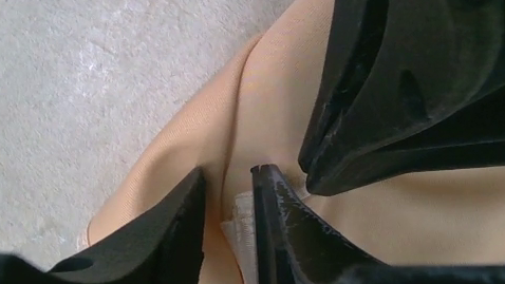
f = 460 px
The cloth @ 461,201 is positioned to the gripper's right.
The cloth @ 461,201 lies at roughly 14.5 centimetres from the camera.
